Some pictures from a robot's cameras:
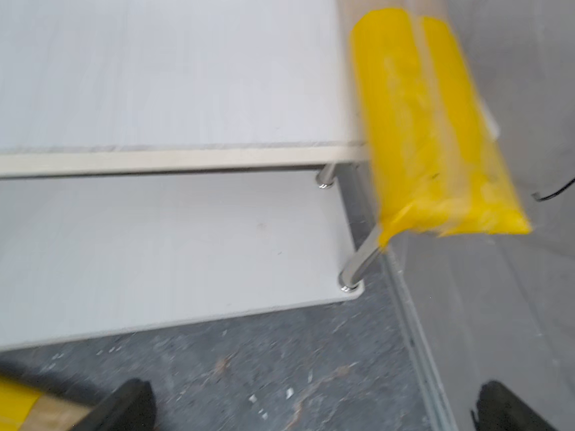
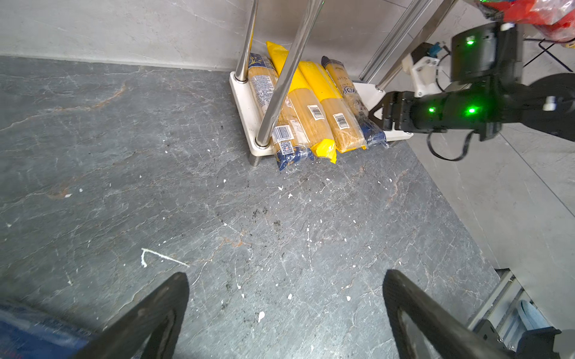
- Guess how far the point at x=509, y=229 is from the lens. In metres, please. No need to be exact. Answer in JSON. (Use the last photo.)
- {"result_m": 0.55}
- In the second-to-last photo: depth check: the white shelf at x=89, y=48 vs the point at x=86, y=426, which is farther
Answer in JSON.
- {"result": "white shelf at x=89, y=48"}
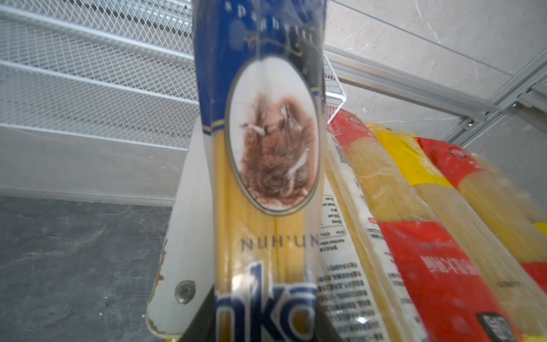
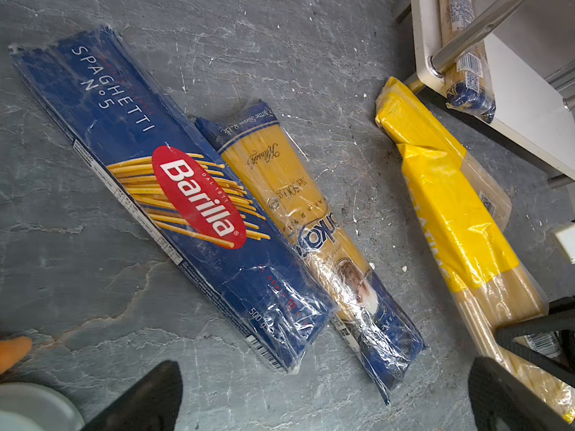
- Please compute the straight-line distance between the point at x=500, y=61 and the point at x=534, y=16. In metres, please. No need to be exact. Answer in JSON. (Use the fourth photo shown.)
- {"result_m": 0.26}
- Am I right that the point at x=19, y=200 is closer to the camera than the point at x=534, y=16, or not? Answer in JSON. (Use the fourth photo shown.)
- {"result": true}
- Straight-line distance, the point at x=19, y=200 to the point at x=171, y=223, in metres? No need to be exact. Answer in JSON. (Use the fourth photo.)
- {"result_m": 0.09}
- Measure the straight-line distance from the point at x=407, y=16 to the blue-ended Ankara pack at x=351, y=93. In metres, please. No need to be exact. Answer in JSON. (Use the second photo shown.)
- {"result_m": 0.38}
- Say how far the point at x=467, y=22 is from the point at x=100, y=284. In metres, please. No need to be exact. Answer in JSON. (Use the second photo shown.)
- {"result_m": 0.94}
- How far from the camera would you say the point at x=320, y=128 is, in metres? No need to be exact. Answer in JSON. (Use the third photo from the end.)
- {"result_m": 0.39}
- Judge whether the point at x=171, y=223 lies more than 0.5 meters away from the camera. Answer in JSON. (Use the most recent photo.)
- {"result": false}
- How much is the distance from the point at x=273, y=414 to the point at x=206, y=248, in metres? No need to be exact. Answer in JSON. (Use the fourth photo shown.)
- {"result_m": 0.14}
